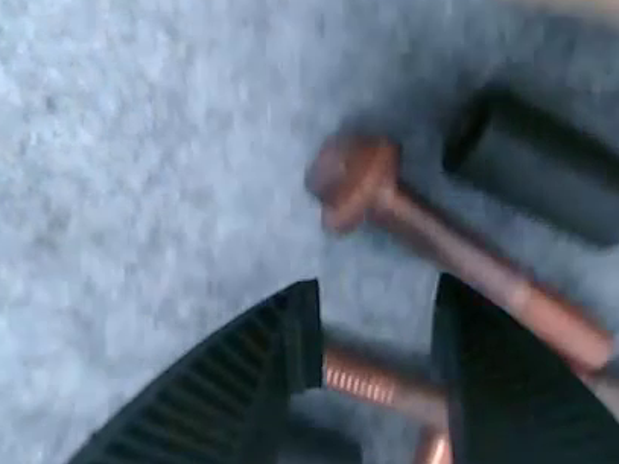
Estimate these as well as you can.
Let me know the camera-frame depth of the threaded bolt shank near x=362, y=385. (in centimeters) 15.2
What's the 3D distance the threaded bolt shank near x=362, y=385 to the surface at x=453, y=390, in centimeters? 5.3
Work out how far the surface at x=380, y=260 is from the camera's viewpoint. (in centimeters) 14.6
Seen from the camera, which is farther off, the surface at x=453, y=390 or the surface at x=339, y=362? surface at x=339, y=362
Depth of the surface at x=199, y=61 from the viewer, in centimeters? 12.8
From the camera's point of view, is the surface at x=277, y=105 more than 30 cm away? No.
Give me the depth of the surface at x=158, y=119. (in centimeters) 13.4
